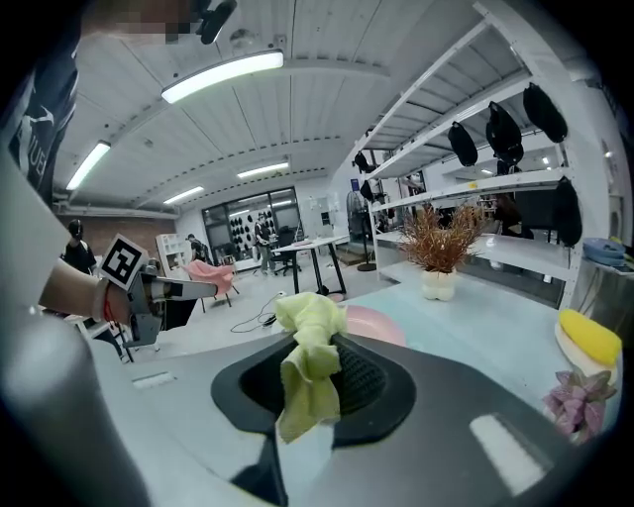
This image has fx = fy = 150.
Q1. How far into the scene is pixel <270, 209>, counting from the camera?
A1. 4.37 meters

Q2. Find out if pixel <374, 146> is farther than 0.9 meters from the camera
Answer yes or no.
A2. yes

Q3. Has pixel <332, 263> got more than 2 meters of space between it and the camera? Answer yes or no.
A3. yes

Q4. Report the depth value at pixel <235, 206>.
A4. 4.22 meters

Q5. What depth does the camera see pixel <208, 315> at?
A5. 1.95 meters

